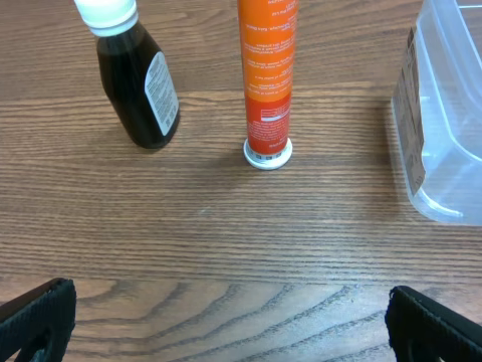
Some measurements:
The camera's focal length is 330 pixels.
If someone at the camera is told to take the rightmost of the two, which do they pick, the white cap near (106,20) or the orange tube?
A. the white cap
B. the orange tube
B. the orange tube
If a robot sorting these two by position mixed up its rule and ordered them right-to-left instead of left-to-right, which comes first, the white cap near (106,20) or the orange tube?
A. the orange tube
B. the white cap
A. the orange tube
